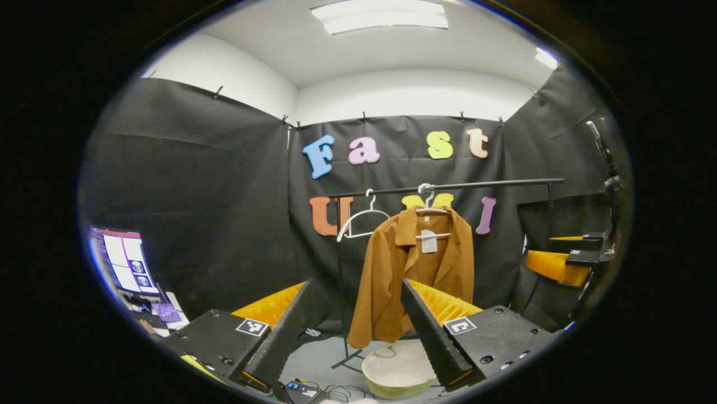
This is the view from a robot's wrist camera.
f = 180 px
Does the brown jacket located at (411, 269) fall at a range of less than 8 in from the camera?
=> no
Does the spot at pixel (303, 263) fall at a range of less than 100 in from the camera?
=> yes
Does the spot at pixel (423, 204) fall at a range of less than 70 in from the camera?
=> yes
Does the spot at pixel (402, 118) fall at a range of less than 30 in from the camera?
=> no
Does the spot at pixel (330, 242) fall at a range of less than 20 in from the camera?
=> no
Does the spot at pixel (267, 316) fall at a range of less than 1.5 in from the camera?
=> no
